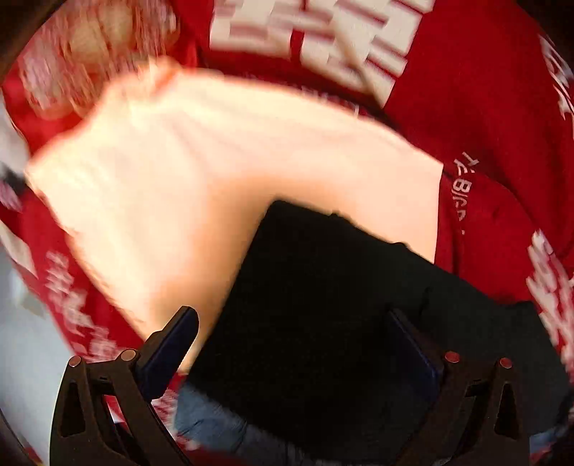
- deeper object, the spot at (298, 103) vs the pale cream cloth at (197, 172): the spot at (298, 103)
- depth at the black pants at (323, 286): 11.5 centimetres
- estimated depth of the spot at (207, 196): 16.5 centimetres
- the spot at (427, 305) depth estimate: 11.2 centimetres
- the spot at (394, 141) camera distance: 23.3 centimetres
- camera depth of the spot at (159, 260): 14.0 centimetres
